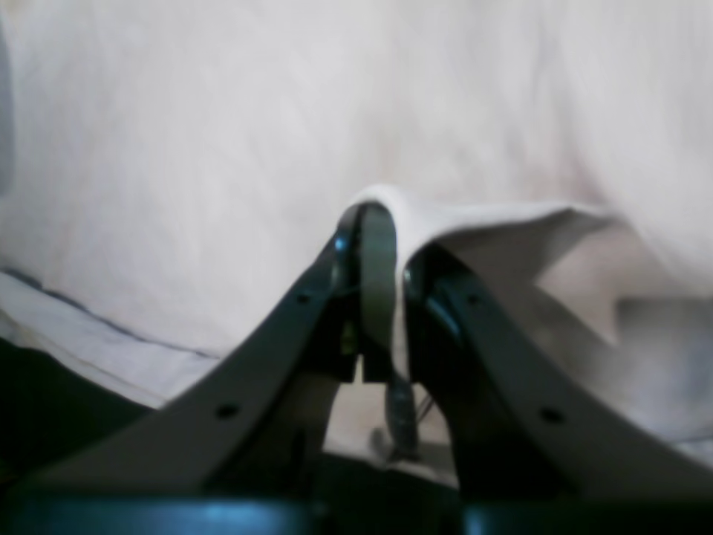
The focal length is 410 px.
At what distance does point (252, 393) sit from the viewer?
62mm

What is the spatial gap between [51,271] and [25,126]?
0.152 metres

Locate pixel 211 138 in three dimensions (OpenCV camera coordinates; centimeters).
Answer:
(-8.9, -8.0, 26.0)

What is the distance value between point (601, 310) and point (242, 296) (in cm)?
19.1

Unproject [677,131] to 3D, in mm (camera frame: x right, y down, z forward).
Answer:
(104, -44, 123)

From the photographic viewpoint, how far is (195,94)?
10.47 inches

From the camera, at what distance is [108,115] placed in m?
0.330

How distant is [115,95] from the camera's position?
322 mm

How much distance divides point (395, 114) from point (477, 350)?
0.466ft

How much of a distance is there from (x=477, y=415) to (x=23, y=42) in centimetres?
54.9

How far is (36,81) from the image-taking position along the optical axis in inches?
15.97

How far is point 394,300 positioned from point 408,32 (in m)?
0.140

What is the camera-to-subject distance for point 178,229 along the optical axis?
0.935 ft

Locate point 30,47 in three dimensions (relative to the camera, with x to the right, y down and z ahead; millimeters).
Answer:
(-310, -209, 408)

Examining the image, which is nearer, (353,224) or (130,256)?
(353,224)

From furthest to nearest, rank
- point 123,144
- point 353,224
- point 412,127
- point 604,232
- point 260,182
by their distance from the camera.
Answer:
1. point 123,144
2. point 260,182
3. point 412,127
4. point 604,232
5. point 353,224

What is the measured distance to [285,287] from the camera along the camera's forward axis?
9.02 inches

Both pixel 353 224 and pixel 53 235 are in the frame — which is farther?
pixel 53 235

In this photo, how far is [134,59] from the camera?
30.6 centimetres

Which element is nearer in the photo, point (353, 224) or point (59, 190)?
point (353, 224)

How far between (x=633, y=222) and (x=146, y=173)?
0.995ft

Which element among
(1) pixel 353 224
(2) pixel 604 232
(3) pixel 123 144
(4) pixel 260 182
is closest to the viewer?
(1) pixel 353 224

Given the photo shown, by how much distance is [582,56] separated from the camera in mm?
138
